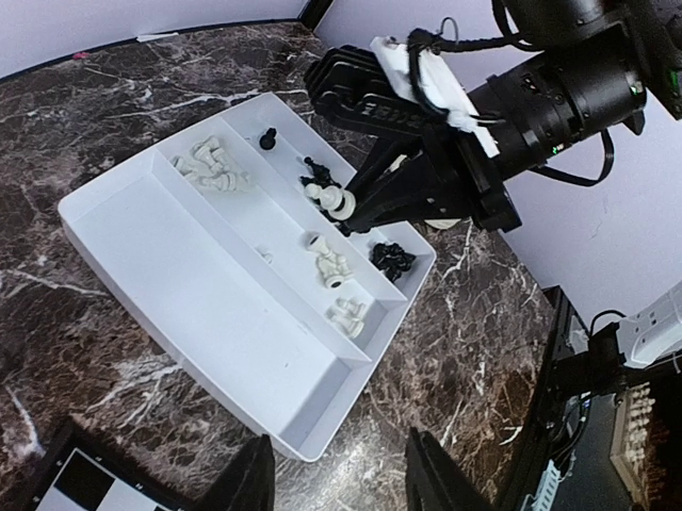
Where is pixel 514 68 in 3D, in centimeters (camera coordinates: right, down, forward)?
(10.2, -10.5, 16.8)

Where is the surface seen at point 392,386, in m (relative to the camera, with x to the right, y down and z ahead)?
(0.058, 0.125, 0.334)

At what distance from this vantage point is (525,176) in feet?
1.865

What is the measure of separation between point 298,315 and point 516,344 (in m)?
0.339

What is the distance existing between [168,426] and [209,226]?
0.166 m

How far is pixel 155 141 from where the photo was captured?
319 millimetres

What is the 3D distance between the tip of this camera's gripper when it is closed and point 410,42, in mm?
147

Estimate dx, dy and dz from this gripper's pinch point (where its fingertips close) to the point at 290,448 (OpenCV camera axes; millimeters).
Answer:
(-31, 76, 132)

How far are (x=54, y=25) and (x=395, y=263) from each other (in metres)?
0.486

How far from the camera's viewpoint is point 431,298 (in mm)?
415

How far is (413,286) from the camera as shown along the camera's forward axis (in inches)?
14.35

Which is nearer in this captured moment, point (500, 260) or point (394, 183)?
point (394, 183)

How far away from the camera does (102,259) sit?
0.810 feet

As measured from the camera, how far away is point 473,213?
202 millimetres

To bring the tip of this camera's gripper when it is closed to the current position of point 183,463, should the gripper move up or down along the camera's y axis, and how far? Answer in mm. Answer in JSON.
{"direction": "down", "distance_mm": 92}

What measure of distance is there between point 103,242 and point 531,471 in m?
0.544

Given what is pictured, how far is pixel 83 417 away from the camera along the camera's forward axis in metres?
0.194

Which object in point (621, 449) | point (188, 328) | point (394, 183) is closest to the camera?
point (394, 183)

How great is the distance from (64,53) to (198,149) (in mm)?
248

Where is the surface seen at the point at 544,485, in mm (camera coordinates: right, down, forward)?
(288, 311, 371)

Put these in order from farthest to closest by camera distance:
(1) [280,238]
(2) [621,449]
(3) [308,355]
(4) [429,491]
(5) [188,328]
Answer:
(2) [621,449] → (1) [280,238] → (3) [308,355] → (5) [188,328] → (4) [429,491]

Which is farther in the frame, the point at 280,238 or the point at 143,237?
the point at 280,238

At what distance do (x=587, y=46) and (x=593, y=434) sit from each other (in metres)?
0.640

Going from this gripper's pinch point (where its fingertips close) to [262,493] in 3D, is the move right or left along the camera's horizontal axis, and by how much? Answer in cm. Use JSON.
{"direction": "left", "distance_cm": 2.0}

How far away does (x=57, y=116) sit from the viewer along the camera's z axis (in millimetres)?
271

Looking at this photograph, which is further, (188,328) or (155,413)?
(188,328)

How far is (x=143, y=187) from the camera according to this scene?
29.0cm
